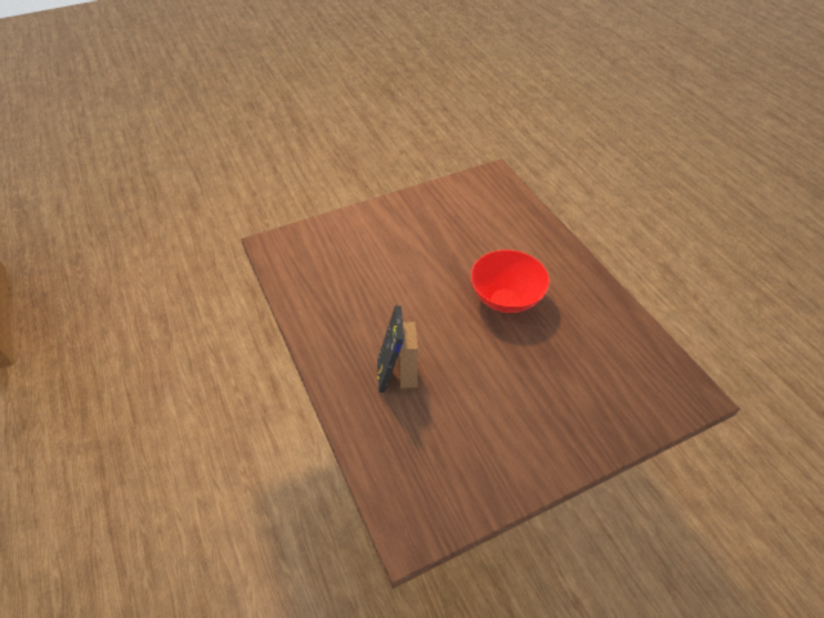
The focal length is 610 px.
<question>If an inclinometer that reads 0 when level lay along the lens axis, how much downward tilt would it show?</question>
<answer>50 degrees</answer>
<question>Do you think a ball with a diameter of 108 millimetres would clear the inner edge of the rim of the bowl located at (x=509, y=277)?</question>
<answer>yes</answer>
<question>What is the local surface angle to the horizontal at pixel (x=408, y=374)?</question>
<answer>90 degrees</answer>
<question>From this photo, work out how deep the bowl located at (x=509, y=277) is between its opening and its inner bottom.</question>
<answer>75 millimetres</answer>
